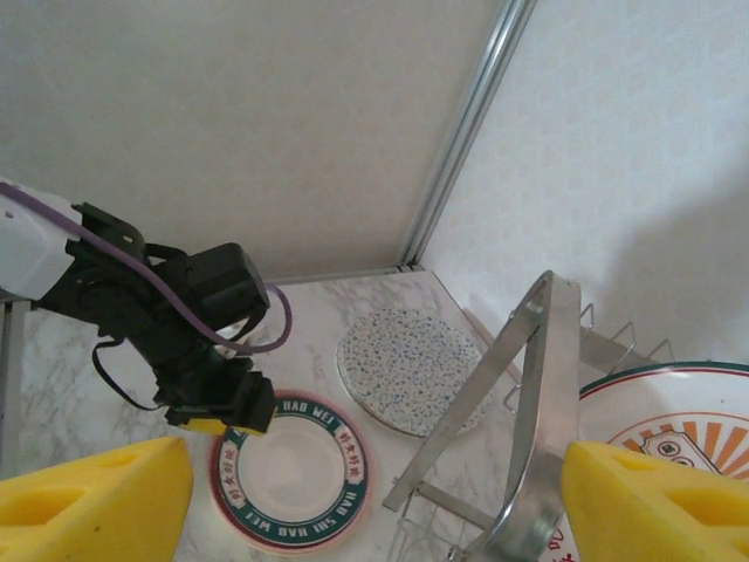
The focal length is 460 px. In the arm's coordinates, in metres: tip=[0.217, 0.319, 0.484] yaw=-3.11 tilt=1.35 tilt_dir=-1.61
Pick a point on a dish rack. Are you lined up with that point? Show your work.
Dish rack: pixel (533, 398)
Where the gripper would land if lowered straight down: below the image
Gap right in the image ≈ 0.097 m
Gap up in the image ≈ 0.088 m
Image right, in the arm's axes = (cos(yaw), sin(yaw)) = (cos(-3.11), sin(-3.11)) = (-1.000, -0.032)
Image up, in the arm's axes = (-sin(yaw), cos(yaw)) = (0.032, -1.000)
Move = gap right × image right + gap up × image up = 0.097 × (-1.000, -0.032) + 0.088 × (0.032, -1.000) = (-0.094, -0.091) m
Target = tip + move = (0.217, 0.319) + (-0.094, -0.091) = (0.123, 0.228) m
Length of the move = √((-0.094)² + (-0.091)²) = 0.131 m
Lined up (within 0.02 m)? 0.131 ≥ 0.02, so no
